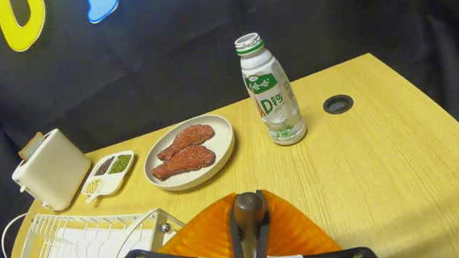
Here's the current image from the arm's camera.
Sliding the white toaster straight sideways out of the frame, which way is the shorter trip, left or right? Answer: left
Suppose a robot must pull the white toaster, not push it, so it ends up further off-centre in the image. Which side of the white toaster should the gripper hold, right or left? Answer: left
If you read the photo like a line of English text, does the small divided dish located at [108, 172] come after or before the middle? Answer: before
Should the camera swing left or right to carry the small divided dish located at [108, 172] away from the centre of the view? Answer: right
